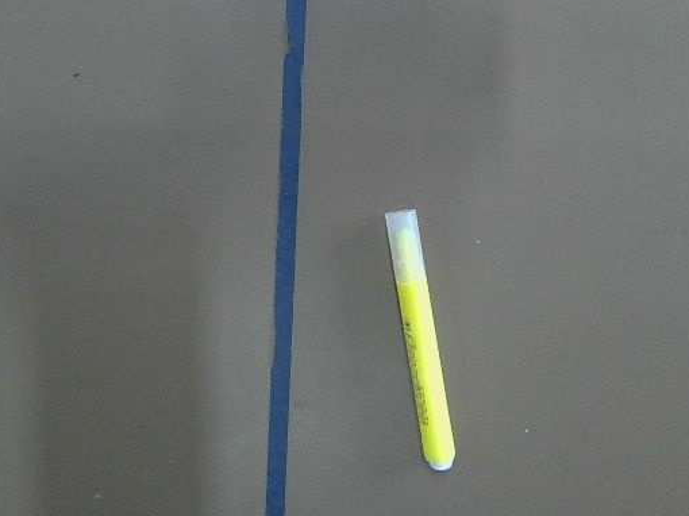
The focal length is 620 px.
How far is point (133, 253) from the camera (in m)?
0.322
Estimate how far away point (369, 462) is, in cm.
32.9
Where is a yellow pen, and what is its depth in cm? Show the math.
Location: (420, 338)
Edges: (400, 211), (442, 470)
Size in pixels = sqrt((442 - 400)^2 + (470 - 211)^2) = 262 px
True size ≈ 13.5 cm
Distance from the camera = focal length * true size / size in pixels = 620 * 13.5 / 262 = 31.9 cm
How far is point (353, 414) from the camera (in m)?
0.328
